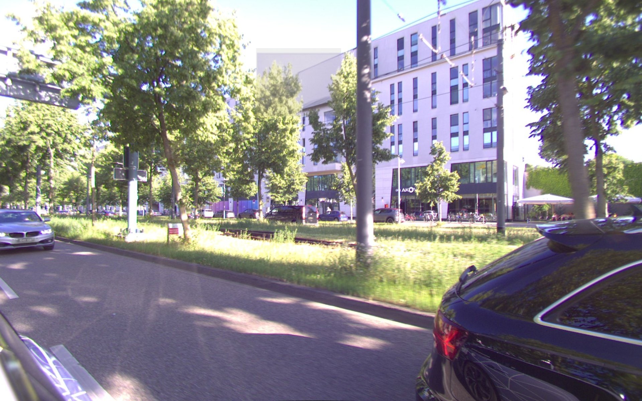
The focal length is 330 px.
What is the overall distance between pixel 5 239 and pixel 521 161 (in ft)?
169

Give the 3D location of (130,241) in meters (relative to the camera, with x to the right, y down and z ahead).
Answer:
(-7.32, 1.61, 13.20)

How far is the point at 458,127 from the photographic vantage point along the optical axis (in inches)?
1587

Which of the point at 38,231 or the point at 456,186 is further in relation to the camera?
the point at 456,186

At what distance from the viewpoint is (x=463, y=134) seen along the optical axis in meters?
40.0

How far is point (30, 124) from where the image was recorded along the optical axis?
22.0 m

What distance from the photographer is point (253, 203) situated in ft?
199

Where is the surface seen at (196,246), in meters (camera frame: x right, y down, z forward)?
(-3.67, 1.41, 10.24)

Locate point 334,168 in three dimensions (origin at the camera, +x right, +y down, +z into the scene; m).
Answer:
(2.86, -4.50, 50.17)

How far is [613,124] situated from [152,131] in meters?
17.5

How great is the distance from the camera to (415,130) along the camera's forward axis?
143 feet

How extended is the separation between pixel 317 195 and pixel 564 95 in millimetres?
50940

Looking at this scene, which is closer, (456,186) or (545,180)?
(456,186)

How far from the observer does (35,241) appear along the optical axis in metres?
12.5

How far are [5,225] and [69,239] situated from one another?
10.0ft

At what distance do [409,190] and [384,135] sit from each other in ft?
92.1

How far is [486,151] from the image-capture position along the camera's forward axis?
125ft

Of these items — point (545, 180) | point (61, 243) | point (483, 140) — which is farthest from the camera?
point (545, 180)

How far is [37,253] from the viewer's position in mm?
11604

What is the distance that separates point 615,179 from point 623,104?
11.3 m

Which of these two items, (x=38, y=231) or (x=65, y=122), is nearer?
(x=38, y=231)

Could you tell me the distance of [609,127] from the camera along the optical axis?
13.7 meters

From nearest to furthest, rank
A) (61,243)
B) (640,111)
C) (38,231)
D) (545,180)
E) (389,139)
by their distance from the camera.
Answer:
1. (640,111)
2. (38,231)
3. (61,243)
4. (389,139)
5. (545,180)
